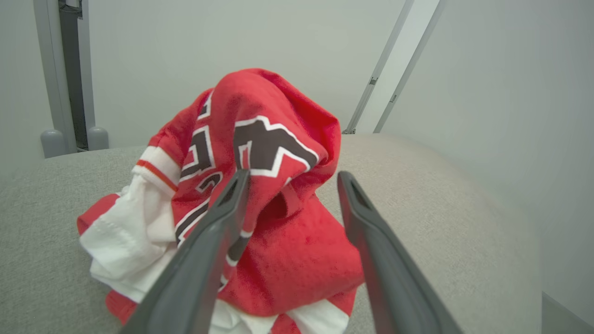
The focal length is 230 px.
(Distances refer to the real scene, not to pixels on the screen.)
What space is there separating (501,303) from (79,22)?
0.786 metres

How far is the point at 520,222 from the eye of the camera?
49.2 cm

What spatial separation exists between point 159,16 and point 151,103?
0.197 metres

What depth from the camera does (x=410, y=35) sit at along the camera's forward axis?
0.910 metres

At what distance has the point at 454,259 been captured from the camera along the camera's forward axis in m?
0.290

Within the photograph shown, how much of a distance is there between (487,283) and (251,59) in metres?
0.698

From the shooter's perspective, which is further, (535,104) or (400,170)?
(535,104)

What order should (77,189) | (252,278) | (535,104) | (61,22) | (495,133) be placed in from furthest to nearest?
(495,133) → (535,104) → (61,22) → (77,189) → (252,278)

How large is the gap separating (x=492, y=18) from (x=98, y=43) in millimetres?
1063

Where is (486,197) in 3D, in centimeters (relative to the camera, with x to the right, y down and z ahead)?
(45.1, 7.5, 51.7)

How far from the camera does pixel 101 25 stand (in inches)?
16.23

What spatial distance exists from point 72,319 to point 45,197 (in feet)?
0.486

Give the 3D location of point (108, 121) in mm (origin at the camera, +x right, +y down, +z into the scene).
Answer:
(-430, -103, 512)

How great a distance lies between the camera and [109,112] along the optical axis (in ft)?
1.650

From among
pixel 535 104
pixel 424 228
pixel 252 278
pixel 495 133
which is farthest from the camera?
pixel 495 133

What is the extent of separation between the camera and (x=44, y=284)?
0.500 feet

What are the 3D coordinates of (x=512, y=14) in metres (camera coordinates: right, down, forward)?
(0.652, -0.454, 0.631)

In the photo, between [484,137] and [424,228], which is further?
[484,137]

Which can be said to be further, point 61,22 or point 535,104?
point 535,104

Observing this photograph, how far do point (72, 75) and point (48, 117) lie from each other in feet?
0.331

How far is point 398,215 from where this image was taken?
13.09 inches

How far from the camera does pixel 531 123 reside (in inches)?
24.65

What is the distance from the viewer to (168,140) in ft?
0.475
